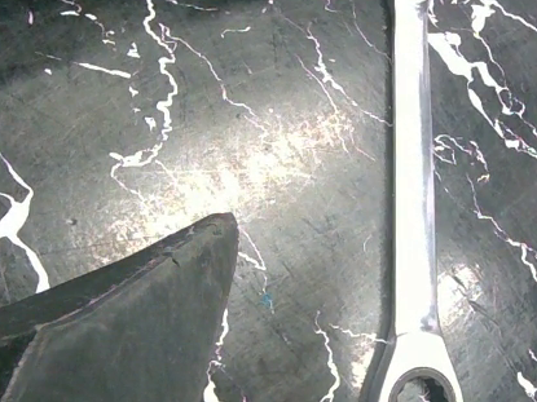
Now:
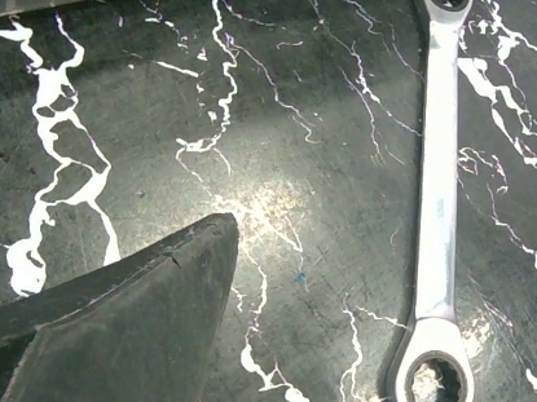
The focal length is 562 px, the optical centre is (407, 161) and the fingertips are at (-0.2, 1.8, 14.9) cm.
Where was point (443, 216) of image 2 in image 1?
[421, 215]
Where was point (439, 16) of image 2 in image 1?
out of view
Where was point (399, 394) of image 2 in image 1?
out of view
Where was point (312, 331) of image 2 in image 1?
[282, 358]
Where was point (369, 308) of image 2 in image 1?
[344, 325]
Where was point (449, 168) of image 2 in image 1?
[424, 160]
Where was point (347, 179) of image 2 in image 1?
[311, 182]
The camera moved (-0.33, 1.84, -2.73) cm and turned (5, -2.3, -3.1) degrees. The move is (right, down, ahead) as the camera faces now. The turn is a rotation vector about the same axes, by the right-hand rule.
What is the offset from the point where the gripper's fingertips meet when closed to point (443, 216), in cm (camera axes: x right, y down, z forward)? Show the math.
Match in image 1: (421, 215)
Lens distortion: small
Without the rotation = (421, 215) rotated by (-5, 2.3, 3.1) degrees = (440, 266)
Parallax in y = 266 − 216 = 50 px
Pixels from centre = 266 − 161 = 105 px
Depth = (focal length × move down − pixels from centre × move ahead) ÷ parallax = (562 × 1.84 − 105 × (-2.73)) ÷ 50 = (1034.08 − (-286.65)) ÷ 50 = 1320.73 ÷ 50 = 26.4 cm
Right of the camera = (x − centre x) × depth ÷ focal length = (443 − 407) × 26.4 ÷ 562 = 1.7 cm
Down from the camera = (y − centre y) × depth ÷ focal length = (216 − 161) × 26.4 ÷ 562 = 2.6 cm
From the fingertips = (right, down, depth) − fingertips = (1.7, 2.6, 26.4) − (-0.2, 1.8, 14.9) = (1.9, 0.8, 11.5) cm
Between the fingers? no
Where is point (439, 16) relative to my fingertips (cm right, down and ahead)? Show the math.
Match in image 1: out of view, so can't triangulate
Depth by eye ≈ 29.5 cm
Right of the camera = (x − centre x) × depth ÷ focal length = (439 − 407) × 29.5 ÷ 562 = 1.7 cm
Down from the camera = (y − centre y) × depth ÷ focal length = (16 − 161) × 29.5 ÷ 562 = -7.6 cm
From the fingertips = (right, down, depth) − fingertips = (1.7, -7.6, 29.5) − (-0.2, 1.8, 14.9) = (1.9, -9.4, 14.6) cm
Between the fingers? no
